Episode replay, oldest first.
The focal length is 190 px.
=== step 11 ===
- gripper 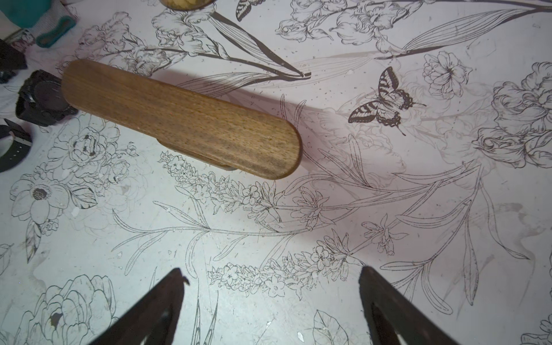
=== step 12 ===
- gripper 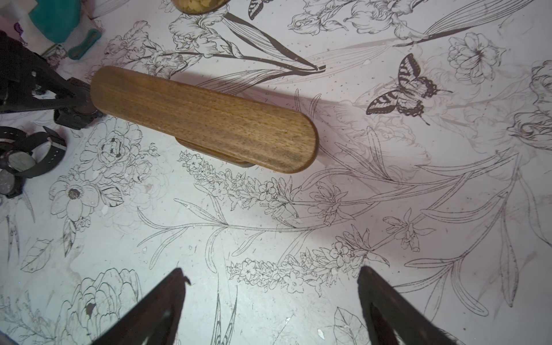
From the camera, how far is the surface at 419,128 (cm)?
21.8 centimetres

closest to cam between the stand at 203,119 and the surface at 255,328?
the stand at 203,119

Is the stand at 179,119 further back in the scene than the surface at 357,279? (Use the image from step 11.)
no

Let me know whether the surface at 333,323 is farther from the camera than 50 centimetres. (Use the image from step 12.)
no

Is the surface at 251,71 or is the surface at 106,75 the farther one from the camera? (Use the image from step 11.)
the surface at 251,71

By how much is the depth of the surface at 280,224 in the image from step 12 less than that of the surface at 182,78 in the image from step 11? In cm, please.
6.2 centimetres

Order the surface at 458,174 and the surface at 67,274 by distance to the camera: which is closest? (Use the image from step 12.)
the surface at 458,174

